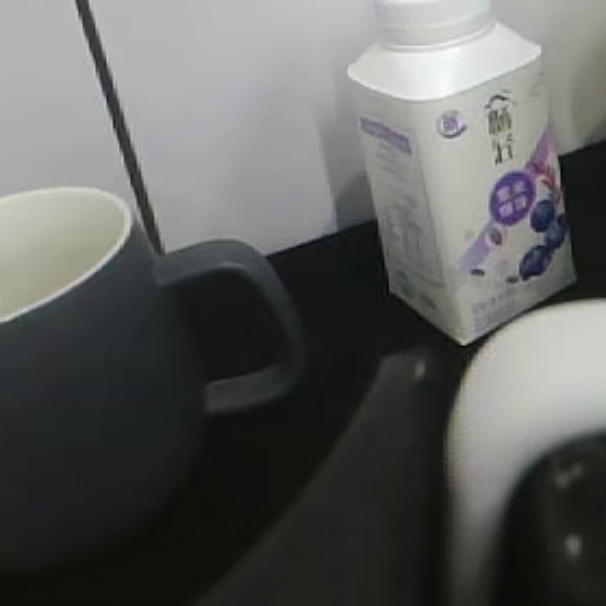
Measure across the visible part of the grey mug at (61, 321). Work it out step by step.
True size ≈ 10.9 cm
Endpoints: (11, 195), (141, 522)
Size in the image = √((141 - 11)² + (522 - 195)²) = 352 px
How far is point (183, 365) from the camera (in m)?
0.318
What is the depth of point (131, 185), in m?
0.407
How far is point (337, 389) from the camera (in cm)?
35.1
